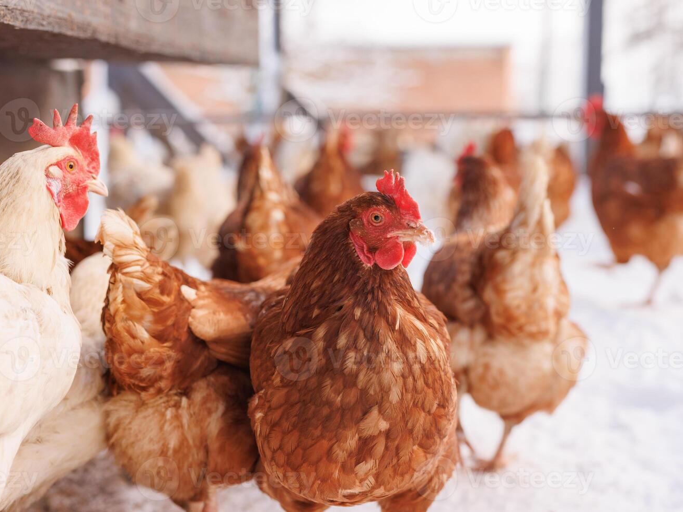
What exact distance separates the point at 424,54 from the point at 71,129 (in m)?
13.6

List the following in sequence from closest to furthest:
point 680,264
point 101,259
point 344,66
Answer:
point 101,259 < point 680,264 < point 344,66

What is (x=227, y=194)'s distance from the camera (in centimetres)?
481

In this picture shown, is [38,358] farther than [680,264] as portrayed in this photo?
No

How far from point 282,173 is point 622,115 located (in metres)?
3.72

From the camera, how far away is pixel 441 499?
7.12ft

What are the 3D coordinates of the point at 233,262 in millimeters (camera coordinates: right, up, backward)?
(-549, -33, -2833)

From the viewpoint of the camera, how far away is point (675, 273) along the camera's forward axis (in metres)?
5.11

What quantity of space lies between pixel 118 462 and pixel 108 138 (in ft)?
16.9

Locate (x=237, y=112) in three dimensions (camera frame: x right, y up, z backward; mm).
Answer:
(-2149, 2973, -11482)

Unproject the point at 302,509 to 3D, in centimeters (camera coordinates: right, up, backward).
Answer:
(-12, -76, -168)

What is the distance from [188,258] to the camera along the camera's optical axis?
14.7 ft

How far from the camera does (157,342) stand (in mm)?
1646

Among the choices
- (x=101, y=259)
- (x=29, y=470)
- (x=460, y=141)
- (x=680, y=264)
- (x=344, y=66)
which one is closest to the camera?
(x=29, y=470)

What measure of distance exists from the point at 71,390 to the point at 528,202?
172 centimetres

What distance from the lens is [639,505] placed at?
2.08m

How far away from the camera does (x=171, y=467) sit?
177 centimetres

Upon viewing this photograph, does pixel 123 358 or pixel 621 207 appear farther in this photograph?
pixel 621 207

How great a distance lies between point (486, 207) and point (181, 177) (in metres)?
2.44

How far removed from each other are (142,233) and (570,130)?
6.95m

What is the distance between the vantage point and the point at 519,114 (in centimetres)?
719

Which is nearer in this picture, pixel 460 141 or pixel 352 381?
pixel 352 381

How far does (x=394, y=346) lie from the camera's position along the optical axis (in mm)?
1409
